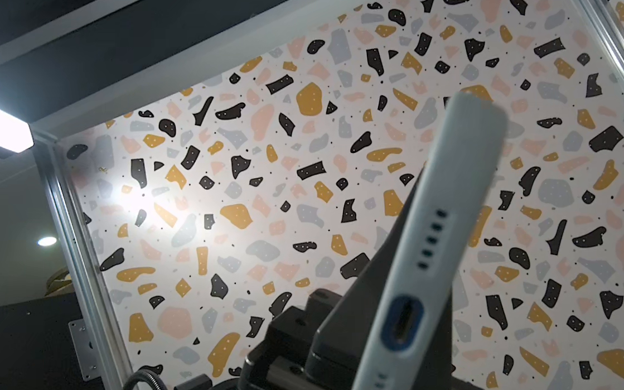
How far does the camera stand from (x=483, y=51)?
0.708 m

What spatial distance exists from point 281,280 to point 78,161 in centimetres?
44.9

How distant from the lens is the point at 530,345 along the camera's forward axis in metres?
0.564

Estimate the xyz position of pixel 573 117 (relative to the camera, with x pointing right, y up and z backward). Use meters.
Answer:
(0.481, 0.134, -0.635)

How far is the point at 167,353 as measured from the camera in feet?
2.255

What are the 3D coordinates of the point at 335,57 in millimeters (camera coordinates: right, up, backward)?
(54, 252, -783)

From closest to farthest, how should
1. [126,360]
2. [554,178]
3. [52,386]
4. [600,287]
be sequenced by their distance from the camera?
[600,287] → [554,178] → [126,360] → [52,386]

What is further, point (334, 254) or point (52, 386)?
point (52, 386)

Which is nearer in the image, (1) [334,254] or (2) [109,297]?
(1) [334,254]

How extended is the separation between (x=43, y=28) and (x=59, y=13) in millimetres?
93

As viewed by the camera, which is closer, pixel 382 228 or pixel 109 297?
pixel 382 228

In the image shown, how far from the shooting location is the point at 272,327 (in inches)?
6.36

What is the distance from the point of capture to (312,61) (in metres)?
0.792

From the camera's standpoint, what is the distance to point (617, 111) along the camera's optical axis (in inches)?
24.22

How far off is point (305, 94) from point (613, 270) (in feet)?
2.100

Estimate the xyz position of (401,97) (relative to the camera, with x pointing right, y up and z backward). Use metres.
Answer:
(0.177, 0.173, -0.729)

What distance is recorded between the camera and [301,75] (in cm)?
78.8

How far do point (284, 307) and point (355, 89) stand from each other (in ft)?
1.349

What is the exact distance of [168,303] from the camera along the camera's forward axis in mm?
712

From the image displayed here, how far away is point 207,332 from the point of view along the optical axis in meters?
0.687

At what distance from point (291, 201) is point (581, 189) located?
52.9 cm

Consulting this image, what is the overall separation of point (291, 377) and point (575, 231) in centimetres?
64.9

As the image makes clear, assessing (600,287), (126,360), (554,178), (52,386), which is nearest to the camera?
(600,287)
